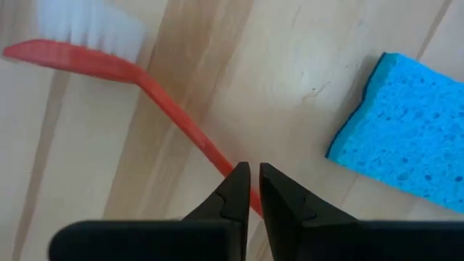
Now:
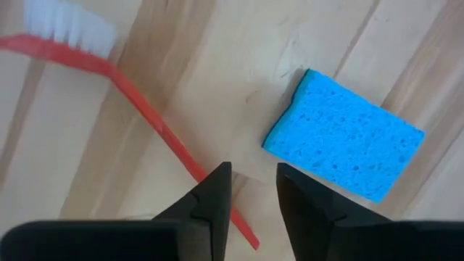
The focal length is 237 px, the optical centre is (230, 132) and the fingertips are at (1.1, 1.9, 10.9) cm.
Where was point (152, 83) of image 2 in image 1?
[187, 88]
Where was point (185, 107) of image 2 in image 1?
[228, 115]
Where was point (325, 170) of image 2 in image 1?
[415, 184]
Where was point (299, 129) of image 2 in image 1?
[377, 131]
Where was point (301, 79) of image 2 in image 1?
[374, 67]
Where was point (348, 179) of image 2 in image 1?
[447, 194]
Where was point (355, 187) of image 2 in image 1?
[458, 204]
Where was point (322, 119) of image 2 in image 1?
[407, 116]
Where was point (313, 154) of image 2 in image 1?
[397, 163]
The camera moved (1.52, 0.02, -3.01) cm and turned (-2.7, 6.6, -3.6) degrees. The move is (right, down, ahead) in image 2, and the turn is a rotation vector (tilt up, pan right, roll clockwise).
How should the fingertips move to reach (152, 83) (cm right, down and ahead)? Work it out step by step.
In image 1: (187, 88)
Lens distortion: small
Without the rotation = (187, 88) rotated by (2.7, -6.6, 3.6) degrees = (161, 71)
Shift in y = 71 - 83 = -12 px
Pixels from centre = 71 - 132 = -61 px
Depth = (focal length × move down - pixels from centre × move ahead) / shift = (237 × 0.02 - (-61) × (-3.01)) / (-12) = (4.74 - 183.61) / (-12) = -178.87 / (-12) = 14.9 cm
Right of the camera = (x - centre x) × depth / focal length = (152 - 230) × 14.9 / 237 = -4.9 cm
Down from the camera = (y - centre y) × depth / focal length = (83 - 132) × 14.9 / 237 = -3.1 cm
From the fingertips = (right, down, depth) - fingertips = (-4.9, -3.1, 14.9) - (1.1, 1.9, 10.9) = (-6.0, -5.0, 4.0) cm
Is that point where the fingertips would close? no
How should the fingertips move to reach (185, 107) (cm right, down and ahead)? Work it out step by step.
In image 1: (228, 115)
Lens distortion: small
Without the rotation = (228, 115) rotated by (2.7, -6.6, 3.6) degrees = (202, 103)
Shift in x = 202 - 185 = 17 px
Pixels from centre = 202 - 230 = -28 px
Depth = (focal length × move right - pixels from centre × move ahead) / shift = (237 × 1.52 - (-28) × (-3.01)) / 17 = (360.24 - 84.28) / 17 = 275.96 / 17 = 16.2 cm
Right of the camera = (x - centre x) × depth / focal length = (185 - 230) × 16.2 / 237 = -3.1 cm
Down from the camera = (y - centre y) × depth / focal length = (107 - 132) × 16.2 / 237 = -1.7 cm
From the fingertips = (right, down, depth) - fingertips = (-3.1, -1.7, 16.2) - (1.1, 1.9, 10.9) = (-4.2, -3.6, 5.3) cm
Is that point where the fingertips would close? no
